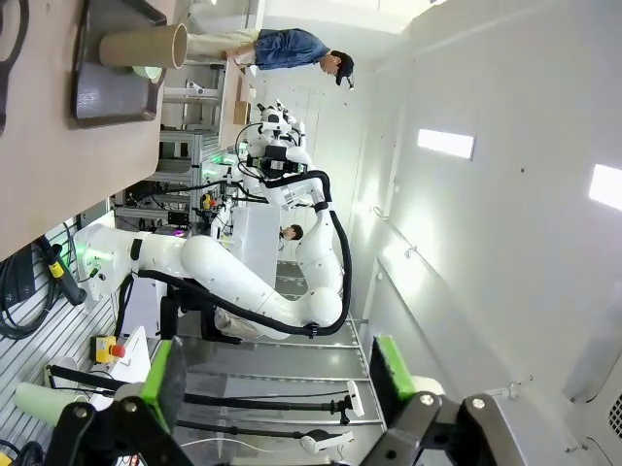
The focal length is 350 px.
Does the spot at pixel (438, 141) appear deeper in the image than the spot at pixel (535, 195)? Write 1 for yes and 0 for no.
1
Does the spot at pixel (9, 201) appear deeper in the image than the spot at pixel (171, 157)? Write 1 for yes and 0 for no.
0
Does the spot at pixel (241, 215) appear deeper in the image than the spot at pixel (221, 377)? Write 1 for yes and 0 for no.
0
